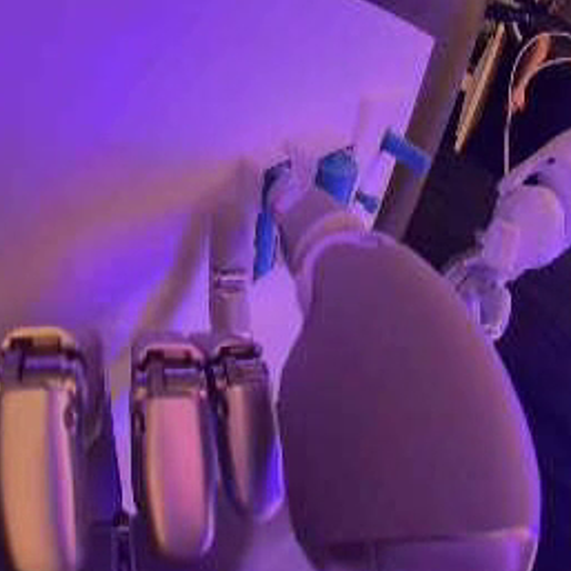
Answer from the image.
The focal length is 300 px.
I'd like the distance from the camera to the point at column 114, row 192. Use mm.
87
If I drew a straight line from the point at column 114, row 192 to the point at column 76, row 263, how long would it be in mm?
23
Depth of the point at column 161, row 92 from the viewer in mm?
84
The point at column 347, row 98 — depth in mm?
178
